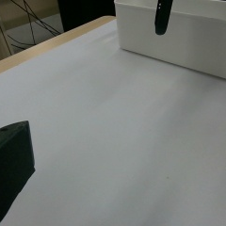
whats closer to the camera the surface at x=20, y=16 or the surface at x=87, y=125 Answer: the surface at x=87, y=125
Farther one, the dark narrow strip at x=161, y=15 or the white bin at x=200, y=42? Answer: the white bin
what is distance between the surface at x=20, y=16 and the white bin at x=200, y=42 Answer: 63.2 inches
Depth to the surface at x=25, y=36, please. Answer: 69.6 inches
Depth of the surface at x=55, y=149 from the viewer? Answer: 9.8 inches
I'd like the distance from the camera to the surface at x=57, y=193. Answer: 8.1 inches
depth of the surface at x=147, y=113 Answer: 11.5 inches
How far do you reckon the dark narrow strip at x=161, y=15 is from the surface at x=55, y=149? Answer: 7.6 inches
